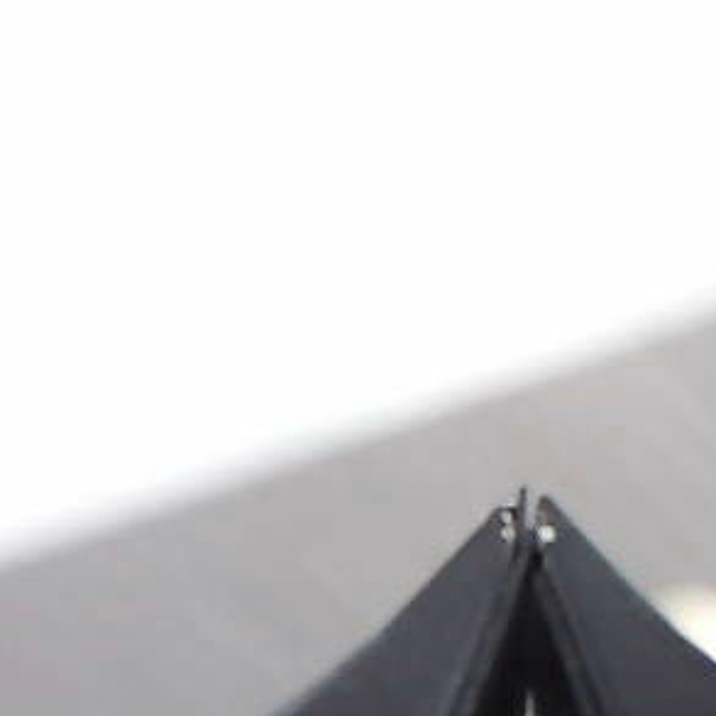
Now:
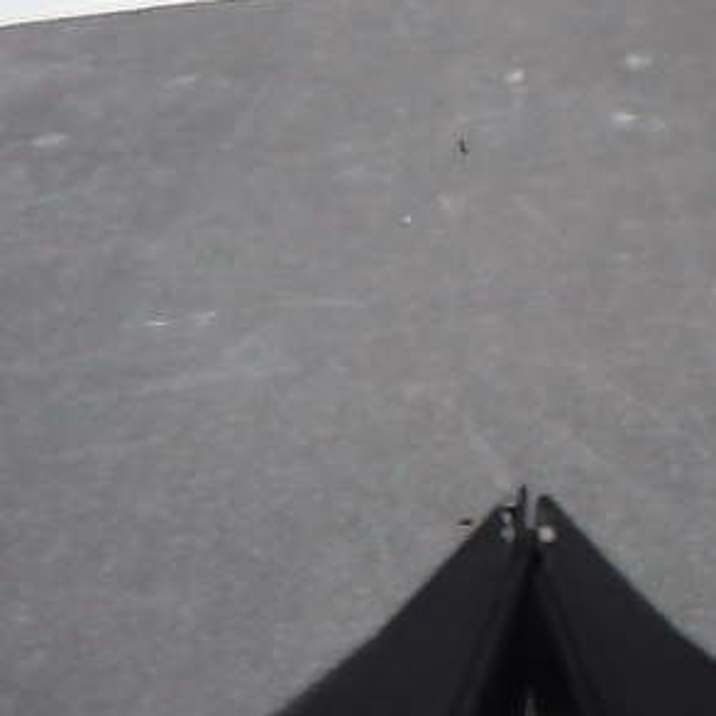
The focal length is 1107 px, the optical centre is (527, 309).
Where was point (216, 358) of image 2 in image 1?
out of view
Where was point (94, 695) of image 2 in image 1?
out of view
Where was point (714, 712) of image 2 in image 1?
on the gripper
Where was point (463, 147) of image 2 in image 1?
out of view
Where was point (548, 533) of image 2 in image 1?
on the gripper
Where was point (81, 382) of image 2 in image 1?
out of view
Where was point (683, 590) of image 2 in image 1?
out of view
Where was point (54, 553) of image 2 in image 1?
out of view
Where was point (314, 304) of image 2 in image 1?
out of view
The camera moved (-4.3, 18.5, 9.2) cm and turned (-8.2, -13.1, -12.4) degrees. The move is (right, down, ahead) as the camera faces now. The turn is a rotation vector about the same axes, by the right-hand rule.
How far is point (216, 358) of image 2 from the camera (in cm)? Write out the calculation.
Match in image 1: out of view, so can't triangulate
Depth ≈ 37.9 cm
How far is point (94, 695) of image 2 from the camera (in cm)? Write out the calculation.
Match in image 1: out of view, so can't triangulate
Depth ≈ 26.4 cm
